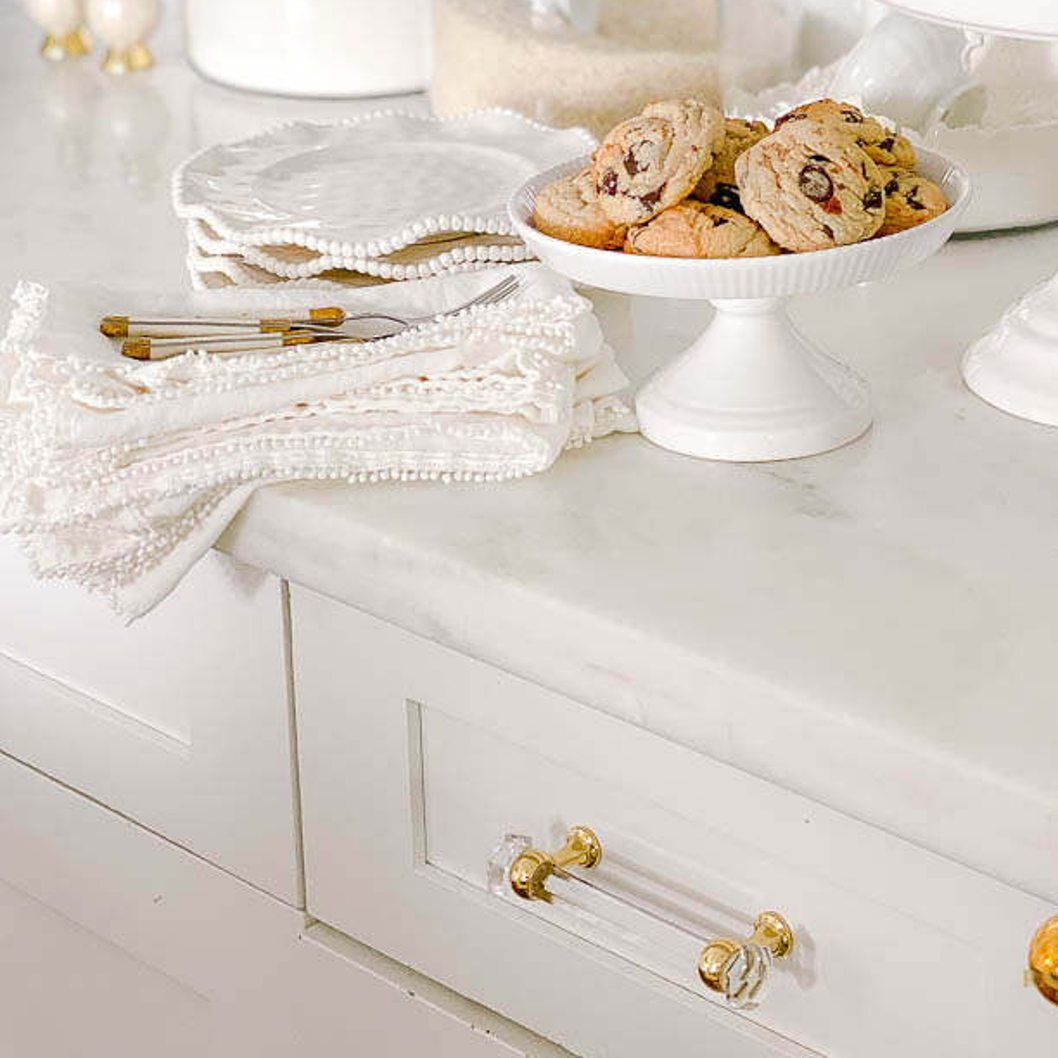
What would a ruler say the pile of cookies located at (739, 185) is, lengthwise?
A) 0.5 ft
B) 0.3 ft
A)
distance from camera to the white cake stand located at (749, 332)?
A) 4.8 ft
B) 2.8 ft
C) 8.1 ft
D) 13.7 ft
A)
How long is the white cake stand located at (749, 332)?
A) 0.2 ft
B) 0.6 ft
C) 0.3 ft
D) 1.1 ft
B)
